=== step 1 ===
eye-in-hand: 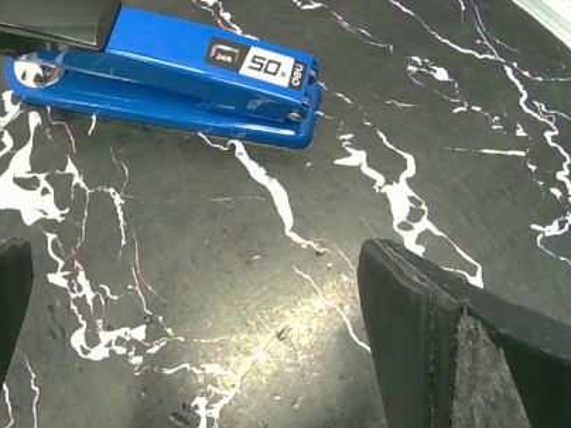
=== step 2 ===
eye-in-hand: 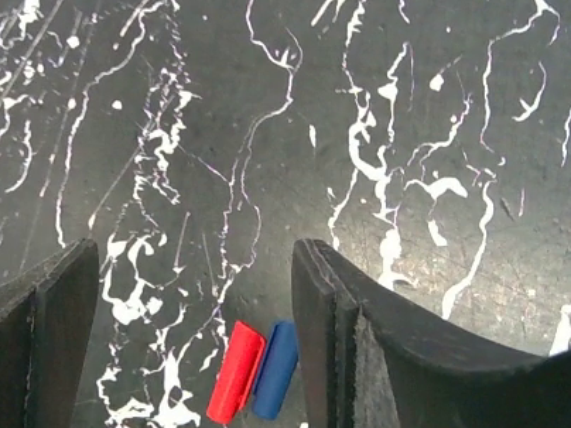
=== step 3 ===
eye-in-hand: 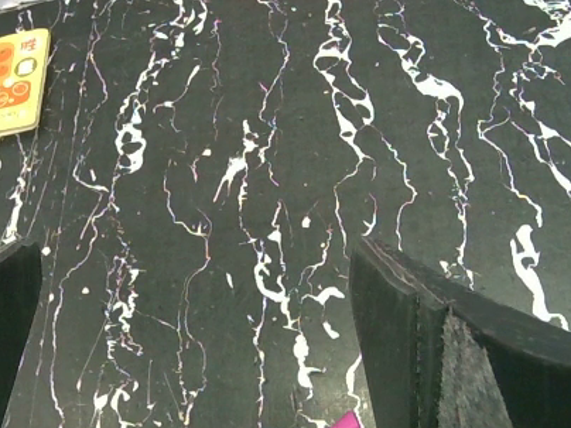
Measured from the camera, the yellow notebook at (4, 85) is 447 millimeters away.
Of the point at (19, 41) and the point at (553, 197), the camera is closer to the point at (553, 197).
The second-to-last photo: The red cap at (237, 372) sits 236 millimeters from the camera.
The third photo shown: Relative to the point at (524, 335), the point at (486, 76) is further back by 276 millimeters.
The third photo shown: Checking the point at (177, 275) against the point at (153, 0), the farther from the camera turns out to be the point at (153, 0).
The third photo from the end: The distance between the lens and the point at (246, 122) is 239 millimeters.
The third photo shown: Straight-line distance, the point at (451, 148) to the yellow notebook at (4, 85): 360 millimeters.
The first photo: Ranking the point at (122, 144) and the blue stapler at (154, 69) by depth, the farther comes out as the point at (122, 144).
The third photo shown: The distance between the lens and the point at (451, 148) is 348 millimeters.
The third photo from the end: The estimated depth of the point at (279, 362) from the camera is 218 millimeters.
